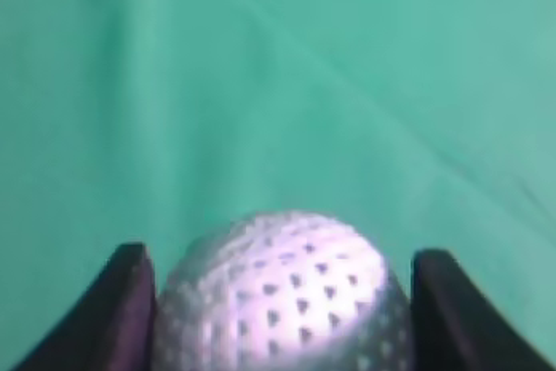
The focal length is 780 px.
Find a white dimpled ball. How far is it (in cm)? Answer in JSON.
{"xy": [283, 354], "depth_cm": 9.9}
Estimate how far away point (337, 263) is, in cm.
10.7
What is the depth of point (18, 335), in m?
0.298
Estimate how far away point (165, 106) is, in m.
0.304
